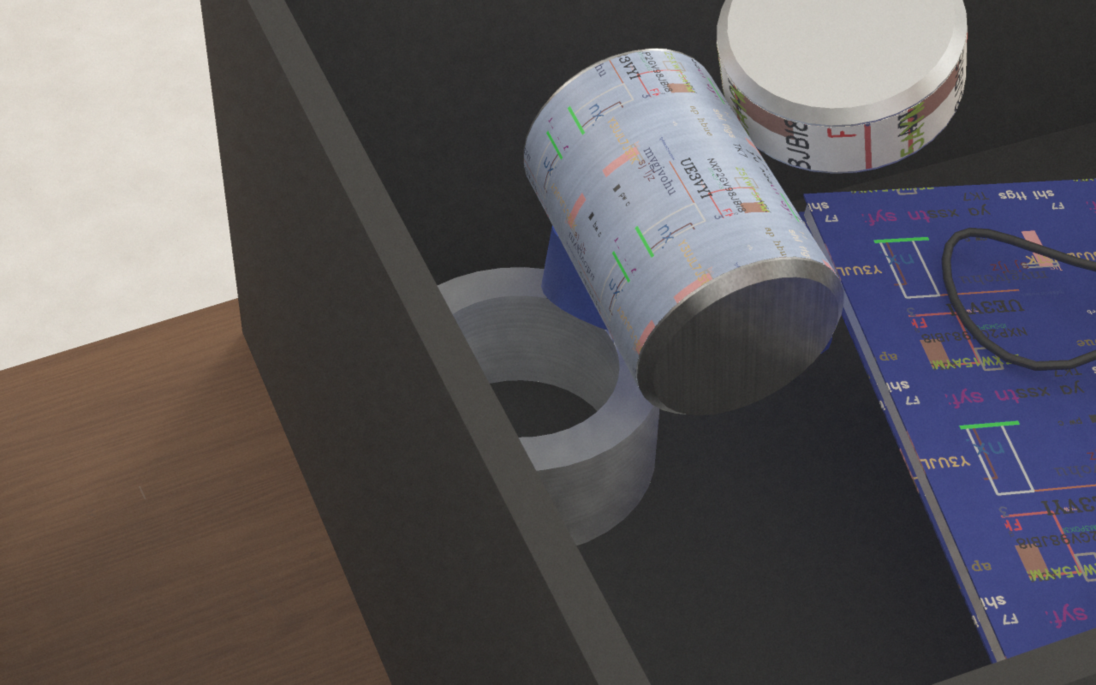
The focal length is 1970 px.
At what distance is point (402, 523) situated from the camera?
608 millimetres

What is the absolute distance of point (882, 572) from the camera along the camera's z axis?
74.3 cm

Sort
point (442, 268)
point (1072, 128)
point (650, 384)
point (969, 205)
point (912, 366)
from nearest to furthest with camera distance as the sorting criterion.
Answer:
1. point (650, 384)
2. point (912, 366)
3. point (969, 205)
4. point (442, 268)
5. point (1072, 128)

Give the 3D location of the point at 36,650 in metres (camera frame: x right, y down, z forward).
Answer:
(-0.186, 0.112, 0.714)

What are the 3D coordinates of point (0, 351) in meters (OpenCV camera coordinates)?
(-0.572, 0.009, 2.052)

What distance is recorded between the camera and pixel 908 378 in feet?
2.287

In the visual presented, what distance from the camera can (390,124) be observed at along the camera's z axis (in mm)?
773

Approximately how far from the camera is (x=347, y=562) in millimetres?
728

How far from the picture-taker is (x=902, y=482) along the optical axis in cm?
77.5

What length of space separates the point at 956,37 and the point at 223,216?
1.629m

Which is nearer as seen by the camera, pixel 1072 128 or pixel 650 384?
pixel 650 384

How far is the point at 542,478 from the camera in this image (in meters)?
0.715

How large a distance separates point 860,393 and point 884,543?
0.261 ft

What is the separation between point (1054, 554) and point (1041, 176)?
307mm

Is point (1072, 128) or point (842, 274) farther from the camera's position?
point (1072, 128)

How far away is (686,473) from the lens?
776 mm

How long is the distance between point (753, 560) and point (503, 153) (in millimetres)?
196

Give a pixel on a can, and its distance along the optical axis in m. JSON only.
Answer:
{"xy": [681, 233], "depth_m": 0.623}
